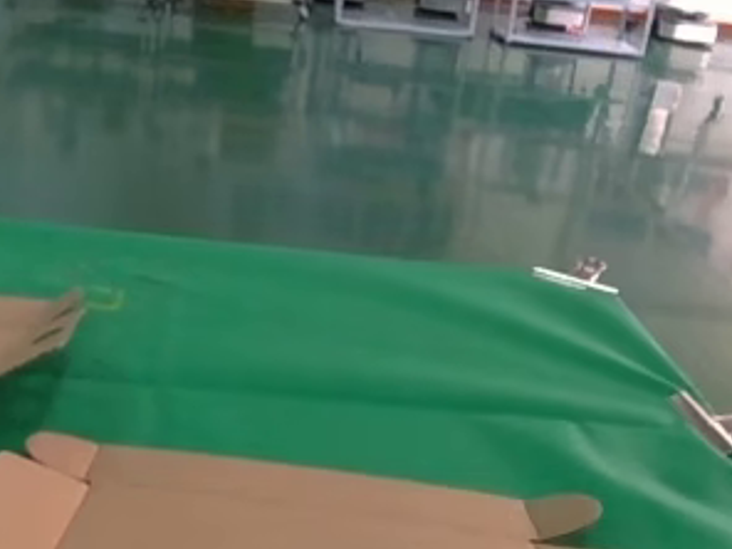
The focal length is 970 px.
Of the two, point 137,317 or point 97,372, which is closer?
point 97,372

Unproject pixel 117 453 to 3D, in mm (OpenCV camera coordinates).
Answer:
(-139, 100, 533)

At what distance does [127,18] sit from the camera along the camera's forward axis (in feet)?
19.138

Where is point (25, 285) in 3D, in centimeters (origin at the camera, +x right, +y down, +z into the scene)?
(-26.5, 0.9, 72.9)

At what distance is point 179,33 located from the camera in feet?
18.406

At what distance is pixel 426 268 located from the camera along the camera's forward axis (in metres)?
0.888

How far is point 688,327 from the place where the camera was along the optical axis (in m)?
3.111

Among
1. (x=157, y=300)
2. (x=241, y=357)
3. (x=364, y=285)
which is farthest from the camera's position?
(x=364, y=285)

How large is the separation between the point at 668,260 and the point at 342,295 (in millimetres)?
2998

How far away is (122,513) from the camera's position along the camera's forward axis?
46.7 cm

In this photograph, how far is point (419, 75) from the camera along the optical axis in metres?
5.554

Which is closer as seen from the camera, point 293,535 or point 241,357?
point 293,535

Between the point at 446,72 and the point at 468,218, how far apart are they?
2.337m

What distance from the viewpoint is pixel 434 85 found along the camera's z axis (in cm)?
535.8

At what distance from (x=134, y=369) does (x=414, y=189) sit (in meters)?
3.182

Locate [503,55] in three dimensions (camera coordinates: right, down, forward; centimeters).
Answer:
(85.2, -139.1, 628.8)

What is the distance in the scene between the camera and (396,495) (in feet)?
1.773

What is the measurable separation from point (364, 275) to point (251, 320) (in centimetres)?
14.6

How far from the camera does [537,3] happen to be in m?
6.702

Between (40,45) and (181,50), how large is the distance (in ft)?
2.555

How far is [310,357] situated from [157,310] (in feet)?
0.412

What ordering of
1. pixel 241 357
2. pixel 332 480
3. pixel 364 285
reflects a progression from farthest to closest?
pixel 364 285 → pixel 241 357 → pixel 332 480

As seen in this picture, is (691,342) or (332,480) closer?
(332,480)
